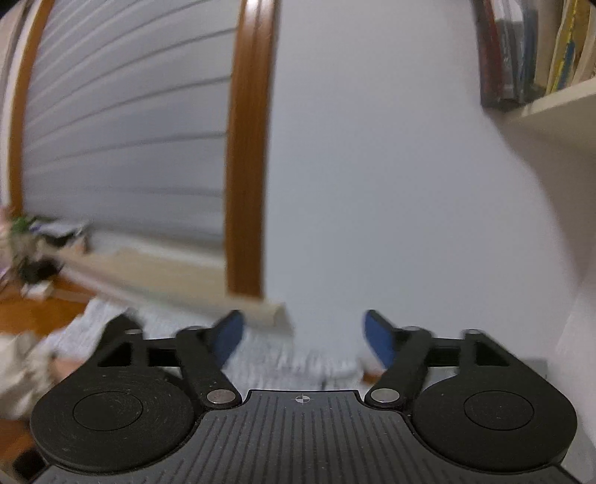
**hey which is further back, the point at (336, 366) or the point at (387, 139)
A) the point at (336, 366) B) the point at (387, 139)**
A

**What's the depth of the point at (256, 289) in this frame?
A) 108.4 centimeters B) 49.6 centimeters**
B

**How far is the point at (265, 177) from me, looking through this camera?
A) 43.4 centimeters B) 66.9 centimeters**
A

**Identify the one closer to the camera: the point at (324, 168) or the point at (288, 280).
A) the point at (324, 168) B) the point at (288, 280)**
A

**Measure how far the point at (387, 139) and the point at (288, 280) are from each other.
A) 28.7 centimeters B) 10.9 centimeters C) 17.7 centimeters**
A

